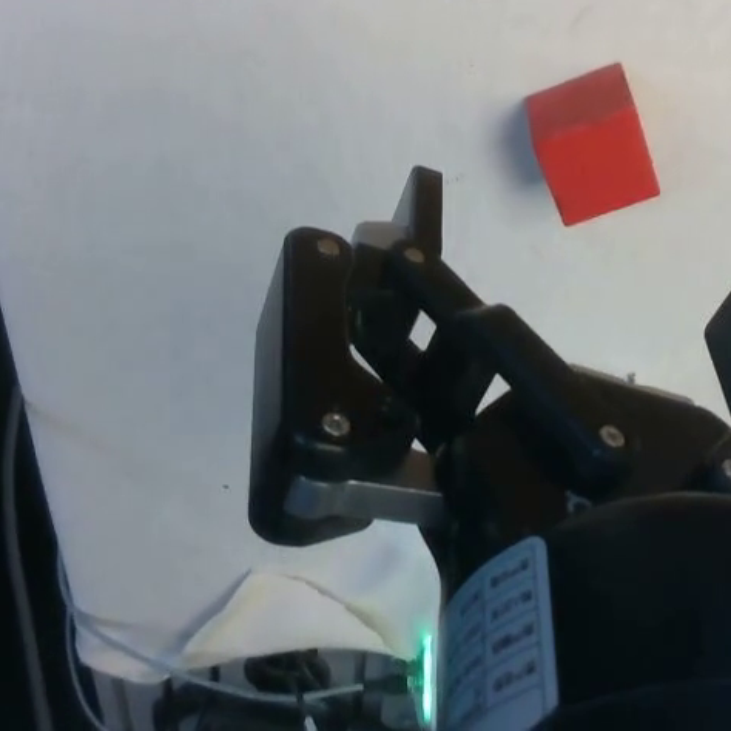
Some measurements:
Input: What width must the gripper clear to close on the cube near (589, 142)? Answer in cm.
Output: My estimate is 4.9 cm.
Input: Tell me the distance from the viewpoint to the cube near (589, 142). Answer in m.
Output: Depth: 0.432 m.
